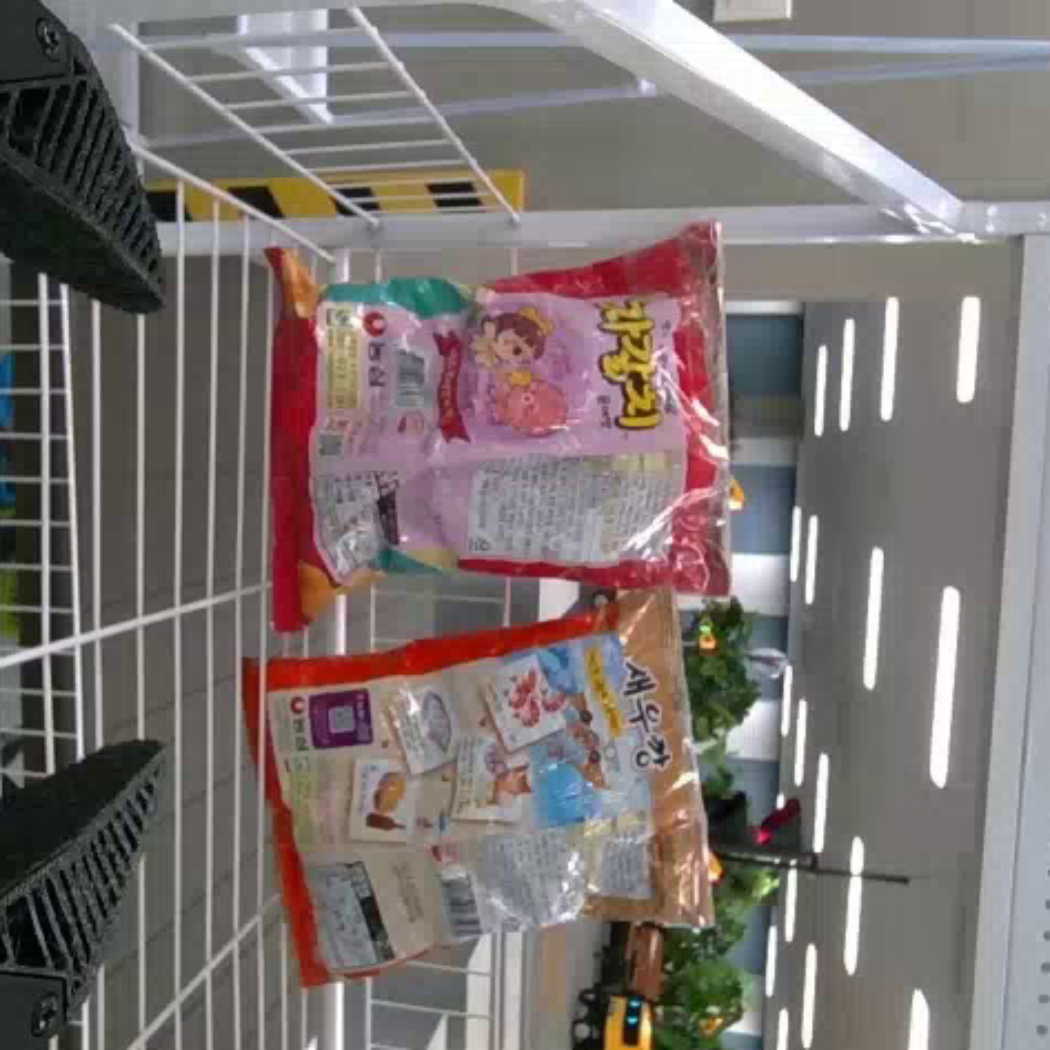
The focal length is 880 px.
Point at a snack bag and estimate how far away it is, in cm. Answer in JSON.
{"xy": [480, 782], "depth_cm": 40.4}
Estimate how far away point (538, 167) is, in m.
1.470
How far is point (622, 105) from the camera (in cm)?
140.9
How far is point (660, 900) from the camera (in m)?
0.434
